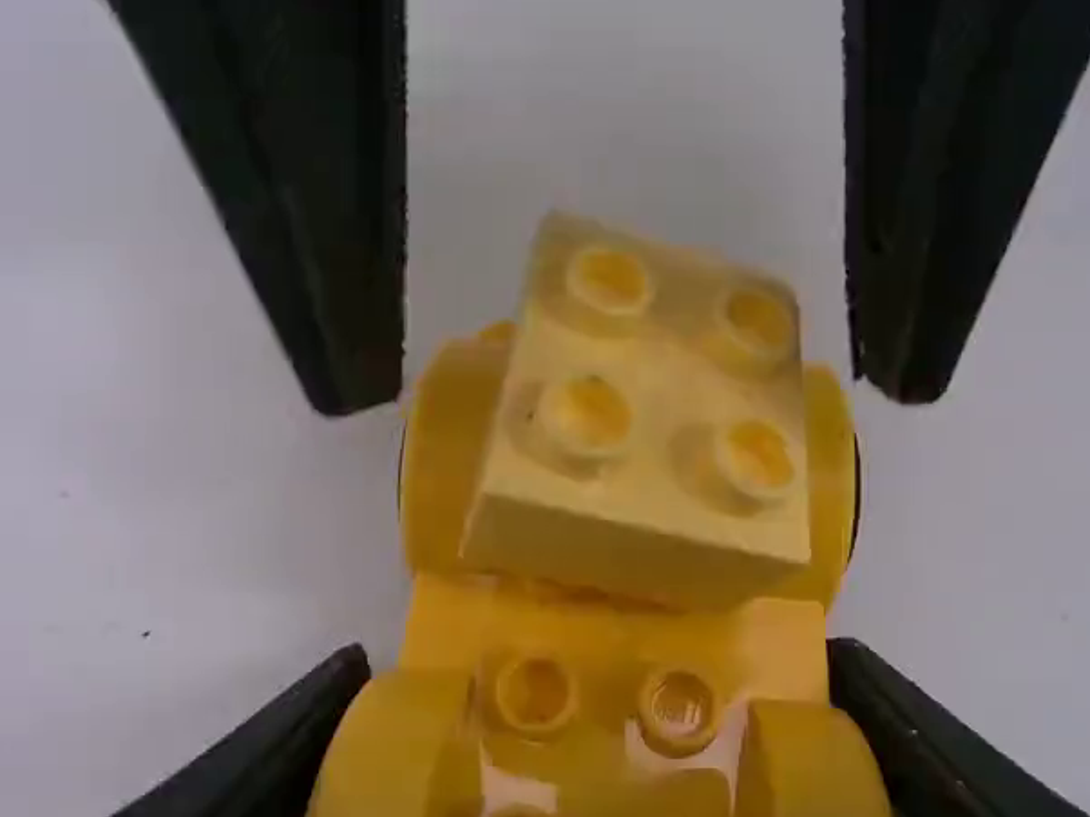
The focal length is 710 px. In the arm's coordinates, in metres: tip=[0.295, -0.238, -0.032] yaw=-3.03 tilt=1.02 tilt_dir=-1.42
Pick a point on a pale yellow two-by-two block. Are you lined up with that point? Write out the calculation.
Pale yellow two-by-two block: at (636, 421)
Going straight down, the gripper lands at: (598, 682)
Error right in the picture ≈ 0.006 m
Error up in the picture ≈ 0.014 m
Picture right, in the arm's axes = (cos(yaw), sin(yaw)) = (cos(-3.03), sin(-3.03)) = (-0.994, -0.111)
Picture up, in the arm's axes = (-sin(yaw), cos(yaw)) = (0.111, -0.994)
Move = error right · picture right + error up · picture up = 0.006 · (-0.994, -0.111) + 0.014 · (0.111, -0.994) = (-0.004, -0.015) m
Goal = tip + move = (0.295, -0.238) + (-0.004, -0.015) = (0.291, -0.253) m
Length of the move = √((-0.004)² + (-0.015)²) = 0.016 m
Lined up (within 0.02 m)? 0.016 < 0.02, so yes
